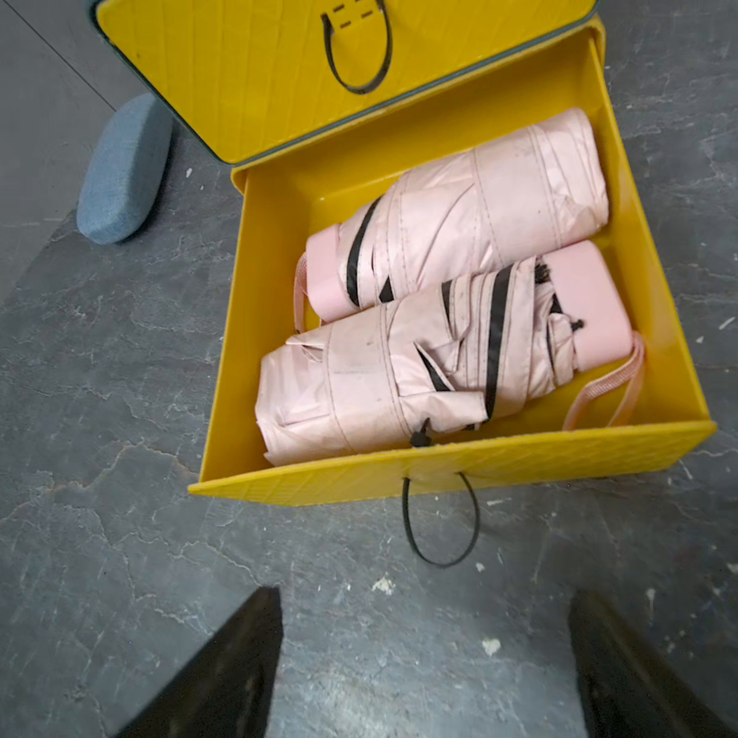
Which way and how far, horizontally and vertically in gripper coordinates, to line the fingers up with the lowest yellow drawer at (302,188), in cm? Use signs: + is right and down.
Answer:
(-9, -7)
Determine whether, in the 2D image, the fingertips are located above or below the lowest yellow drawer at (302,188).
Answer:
below
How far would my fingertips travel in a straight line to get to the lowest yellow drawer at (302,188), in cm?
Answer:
26
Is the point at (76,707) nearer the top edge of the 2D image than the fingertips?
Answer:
no
